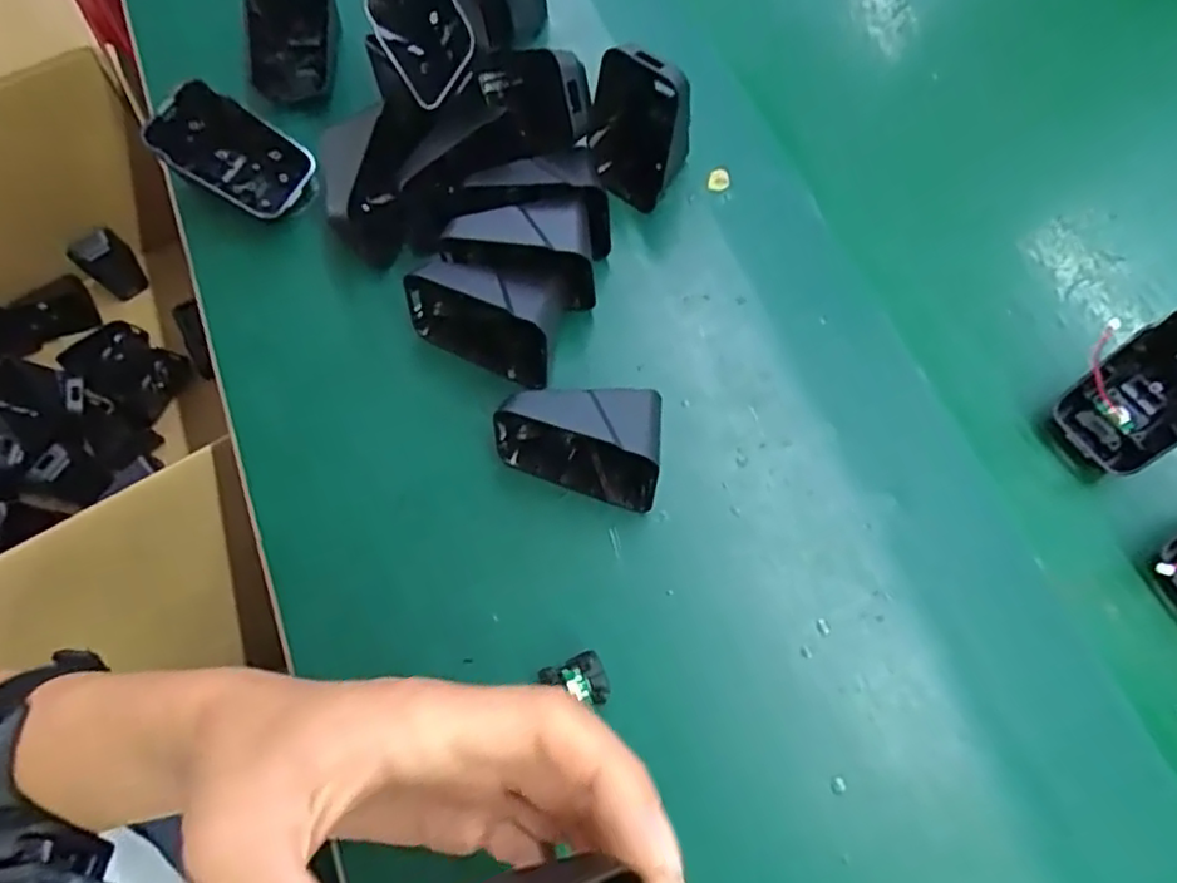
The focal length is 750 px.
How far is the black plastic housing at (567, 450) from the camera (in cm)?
30.8
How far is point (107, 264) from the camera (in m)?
0.67
